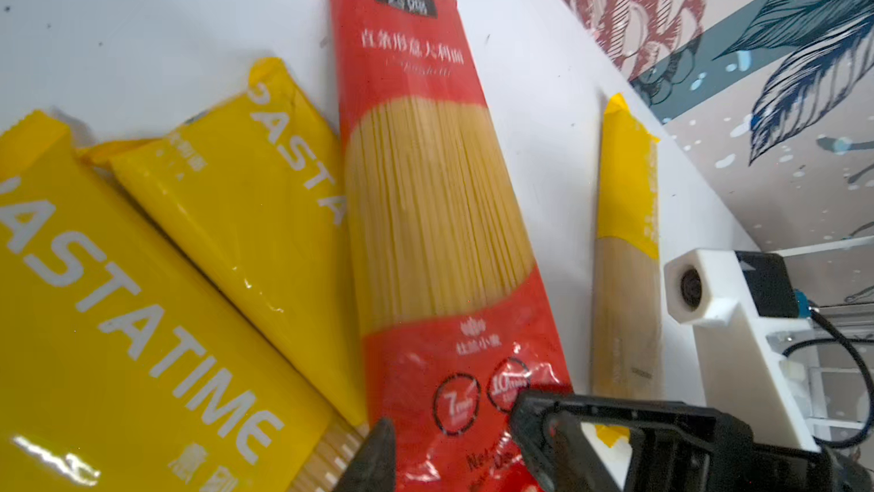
Which side edge of the image does the red-ended pack at (457,327) manage to be nearer to than the yellow pack at (239,183), right or left?
right
From which side should air be blown at the yellow pack at (239,183) to move it toward the photo's middle, right or left?
left
Suppose a haze effect is added that grows stronger toward the bottom of the picture; which of the red-ended pack at (457,327) or the yellow pack at (239,183) looks hazier?
the red-ended pack
If pixel rows were numbered from the bottom of the photo upward, which of the yellow pack at (239,183) or the red-ended pack at (457,327) would sit on a higher-numbered row?
the yellow pack
